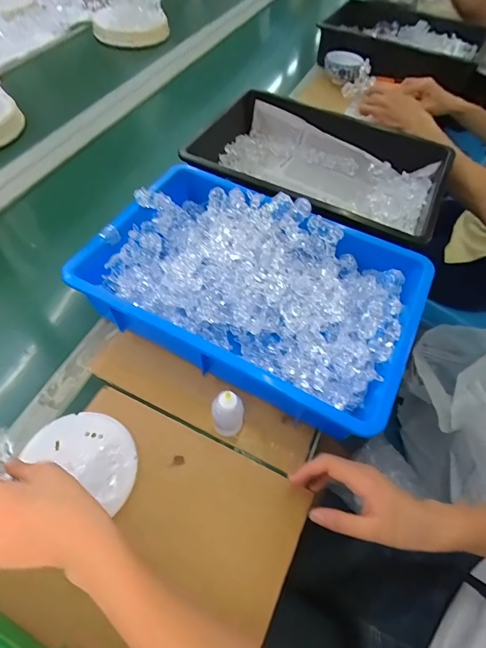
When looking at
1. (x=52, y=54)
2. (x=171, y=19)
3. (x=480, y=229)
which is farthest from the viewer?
(x=171, y=19)

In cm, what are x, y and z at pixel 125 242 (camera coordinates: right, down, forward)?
(-16.3, -11.2, 50.1)

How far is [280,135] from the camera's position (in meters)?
0.754

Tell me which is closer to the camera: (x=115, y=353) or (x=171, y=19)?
(x=115, y=353)

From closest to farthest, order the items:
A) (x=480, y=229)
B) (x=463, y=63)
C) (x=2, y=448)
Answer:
(x=2, y=448)
(x=480, y=229)
(x=463, y=63)

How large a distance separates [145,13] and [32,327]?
94.1 centimetres

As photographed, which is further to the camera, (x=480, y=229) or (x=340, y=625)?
(x=480, y=229)

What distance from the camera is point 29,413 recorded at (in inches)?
17.46

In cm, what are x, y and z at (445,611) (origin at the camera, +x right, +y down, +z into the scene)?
(23.1, 32.8, 41.3)

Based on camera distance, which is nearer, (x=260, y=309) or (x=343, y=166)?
(x=260, y=309)

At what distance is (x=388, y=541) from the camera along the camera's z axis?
33.3 cm

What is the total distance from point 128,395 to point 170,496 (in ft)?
0.442

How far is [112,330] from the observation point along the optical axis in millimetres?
504

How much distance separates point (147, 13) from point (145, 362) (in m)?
1.099

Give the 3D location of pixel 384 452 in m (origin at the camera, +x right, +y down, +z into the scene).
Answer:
(0.410, 0.372, 1.050)

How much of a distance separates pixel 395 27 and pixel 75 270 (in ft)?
3.983

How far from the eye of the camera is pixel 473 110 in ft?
2.639

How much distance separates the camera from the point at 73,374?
47.4 cm

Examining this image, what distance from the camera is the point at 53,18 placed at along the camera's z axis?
112.2 cm

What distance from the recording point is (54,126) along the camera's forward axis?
1158 millimetres

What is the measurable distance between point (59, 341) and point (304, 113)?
29.74 inches

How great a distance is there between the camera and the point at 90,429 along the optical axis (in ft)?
1.403

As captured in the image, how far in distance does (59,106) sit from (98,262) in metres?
0.973
